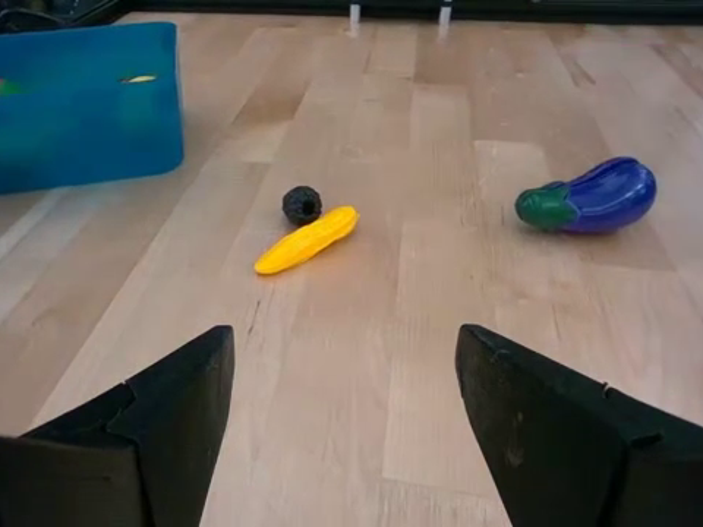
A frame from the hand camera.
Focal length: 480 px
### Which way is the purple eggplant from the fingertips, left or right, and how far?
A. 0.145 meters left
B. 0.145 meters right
B

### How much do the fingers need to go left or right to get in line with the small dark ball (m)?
0.007 meters left.

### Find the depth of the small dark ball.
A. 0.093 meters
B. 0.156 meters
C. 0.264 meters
C

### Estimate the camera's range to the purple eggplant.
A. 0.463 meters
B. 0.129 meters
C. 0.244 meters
C

